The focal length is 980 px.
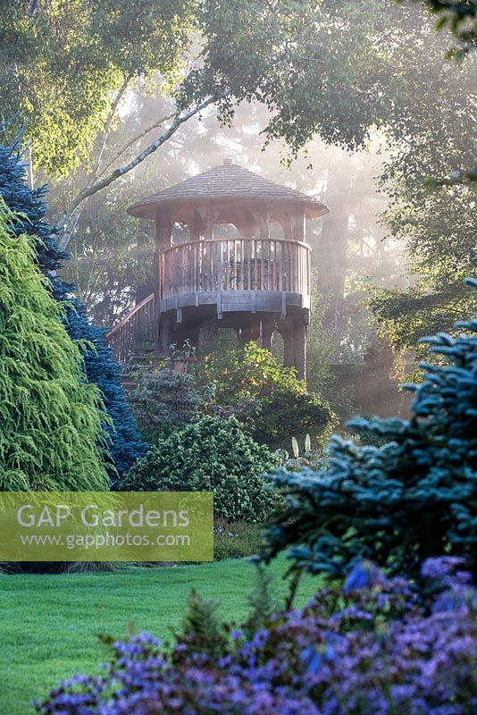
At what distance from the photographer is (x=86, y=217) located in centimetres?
3716

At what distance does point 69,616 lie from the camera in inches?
325

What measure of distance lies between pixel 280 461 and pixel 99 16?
12.3 metres

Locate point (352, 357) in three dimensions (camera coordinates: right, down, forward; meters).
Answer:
(5.45, 0.02, 46.66)

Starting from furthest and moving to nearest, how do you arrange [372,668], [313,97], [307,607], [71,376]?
[313,97] → [71,376] → [307,607] → [372,668]

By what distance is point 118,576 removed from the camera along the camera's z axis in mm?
11180

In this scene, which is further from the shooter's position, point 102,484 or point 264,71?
point 264,71

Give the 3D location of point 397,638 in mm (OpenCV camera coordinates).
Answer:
(519, 915, 3176)

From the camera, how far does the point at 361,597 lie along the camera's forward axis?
140 inches

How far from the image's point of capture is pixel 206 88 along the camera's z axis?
24.7 meters

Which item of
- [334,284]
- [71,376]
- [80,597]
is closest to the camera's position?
[80,597]

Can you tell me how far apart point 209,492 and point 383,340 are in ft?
58.0

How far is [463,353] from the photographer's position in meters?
4.28

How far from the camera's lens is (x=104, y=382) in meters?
14.6

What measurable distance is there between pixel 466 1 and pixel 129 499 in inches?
381

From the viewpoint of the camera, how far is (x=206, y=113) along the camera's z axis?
57.6 metres

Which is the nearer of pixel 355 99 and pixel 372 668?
pixel 372 668

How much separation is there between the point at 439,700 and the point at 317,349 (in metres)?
25.6

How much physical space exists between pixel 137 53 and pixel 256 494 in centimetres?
1367

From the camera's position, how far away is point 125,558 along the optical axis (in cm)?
1249

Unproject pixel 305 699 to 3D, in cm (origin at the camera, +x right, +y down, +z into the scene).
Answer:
(20, 102, 291)

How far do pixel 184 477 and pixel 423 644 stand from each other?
1083cm

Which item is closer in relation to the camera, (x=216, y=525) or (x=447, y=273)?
(x=216, y=525)
